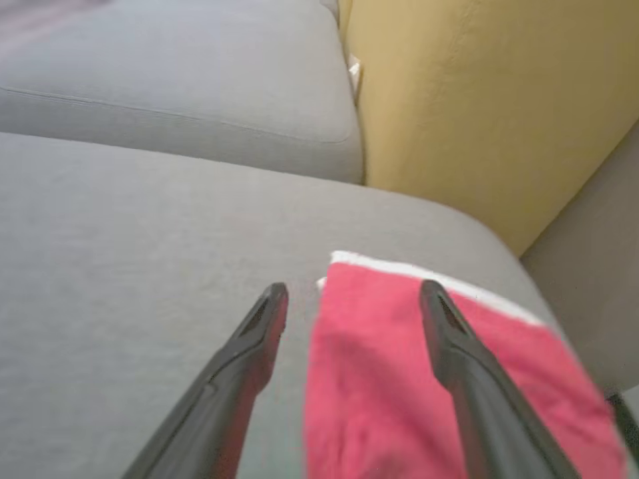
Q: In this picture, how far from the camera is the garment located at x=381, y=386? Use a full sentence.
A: From the lens, the garment located at x=381, y=386 is about 0.149m away.
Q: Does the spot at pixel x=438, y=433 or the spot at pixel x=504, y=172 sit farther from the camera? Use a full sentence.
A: Of the spot at pixel x=438, y=433 and the spot at pixel x=504, y=172, the more distant from the viewpoint is the spot at pixel x=504, y=172.
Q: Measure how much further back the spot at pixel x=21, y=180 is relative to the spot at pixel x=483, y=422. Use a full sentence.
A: The camera's distance to the spot at pixel x=21, y=180 is greater than its distance to the spot at pixel x=483, y=422 by 0.199m.
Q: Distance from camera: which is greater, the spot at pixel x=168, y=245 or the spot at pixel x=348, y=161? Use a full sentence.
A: Comparing how far the spot at pixel x=168, y=245 and the spot at pixel x=348, y=161 are from the camera, the farther is the spot at pixel x=348, y=161.
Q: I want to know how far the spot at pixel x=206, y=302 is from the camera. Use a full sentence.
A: The spot at pixel x=206, y=302 lies at roughly 0.205m from the camera.
